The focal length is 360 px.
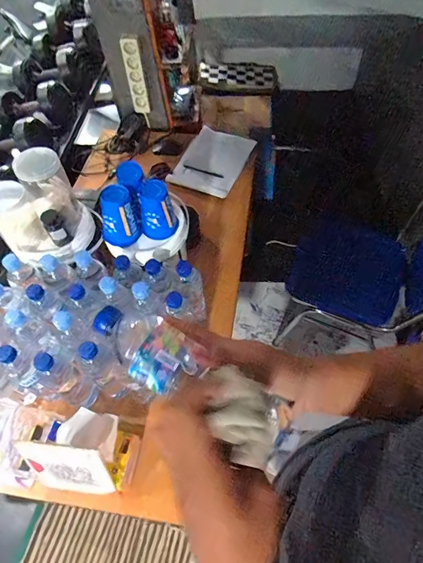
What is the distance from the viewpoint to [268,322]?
74.07 inches

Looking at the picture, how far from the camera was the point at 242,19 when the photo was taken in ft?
7.777

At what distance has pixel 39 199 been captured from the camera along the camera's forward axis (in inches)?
33.26

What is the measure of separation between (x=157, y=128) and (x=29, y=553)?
67.48 inches

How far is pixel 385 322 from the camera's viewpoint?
1.373 metres

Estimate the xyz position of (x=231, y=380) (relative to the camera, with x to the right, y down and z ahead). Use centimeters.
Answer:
(1.6, 8.1, 29.8)

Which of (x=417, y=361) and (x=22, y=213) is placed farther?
(x=22, y=213)

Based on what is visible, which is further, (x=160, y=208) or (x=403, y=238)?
(x=403, y=238)

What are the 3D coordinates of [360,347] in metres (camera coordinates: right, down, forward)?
(0.723, 0.321, 1.746)

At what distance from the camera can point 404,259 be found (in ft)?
4.176

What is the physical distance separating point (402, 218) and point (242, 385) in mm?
1221

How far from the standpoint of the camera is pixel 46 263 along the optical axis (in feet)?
2.630

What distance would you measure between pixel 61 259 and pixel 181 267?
11.49 inches

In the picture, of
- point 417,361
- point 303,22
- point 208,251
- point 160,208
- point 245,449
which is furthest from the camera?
point 303,22

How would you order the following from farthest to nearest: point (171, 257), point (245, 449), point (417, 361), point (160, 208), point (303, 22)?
point (303, 22)
point (171, 257)
point (160, 208)
point (417, 361)
point (245, 449)

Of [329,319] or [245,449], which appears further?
[329,319]

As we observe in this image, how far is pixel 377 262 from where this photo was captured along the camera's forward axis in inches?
52.22

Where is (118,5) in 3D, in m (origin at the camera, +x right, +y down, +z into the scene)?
(-0.320, -0.950, 1.256)

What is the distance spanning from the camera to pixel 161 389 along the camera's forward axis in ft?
1.180

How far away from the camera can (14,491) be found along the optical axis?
0.768 m

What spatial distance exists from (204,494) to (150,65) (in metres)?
1.486

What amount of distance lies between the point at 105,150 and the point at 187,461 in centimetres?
134.3

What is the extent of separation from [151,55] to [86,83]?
1.313 ft
